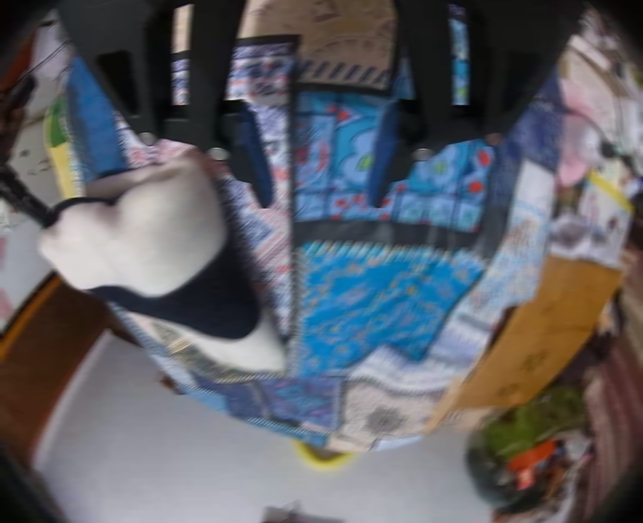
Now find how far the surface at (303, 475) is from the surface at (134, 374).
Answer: ~1511 millimeters
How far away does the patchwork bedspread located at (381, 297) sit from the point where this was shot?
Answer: ~277 millimeters
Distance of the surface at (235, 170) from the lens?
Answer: ~86 millimeters
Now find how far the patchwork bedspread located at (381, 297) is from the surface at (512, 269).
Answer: ~166 millimeters
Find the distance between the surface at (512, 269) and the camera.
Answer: ~224 millimeters
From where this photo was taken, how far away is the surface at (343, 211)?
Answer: ~212 millimeters
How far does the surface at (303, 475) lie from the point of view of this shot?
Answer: ~979 millimeters
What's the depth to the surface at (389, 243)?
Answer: ~238 millimeters
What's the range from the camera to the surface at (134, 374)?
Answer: ~1425 millimeters
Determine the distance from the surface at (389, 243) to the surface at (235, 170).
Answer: ~183 millimeters
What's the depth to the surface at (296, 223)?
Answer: ~212 millimeters
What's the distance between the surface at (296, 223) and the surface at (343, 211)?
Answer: ~42 millimeters
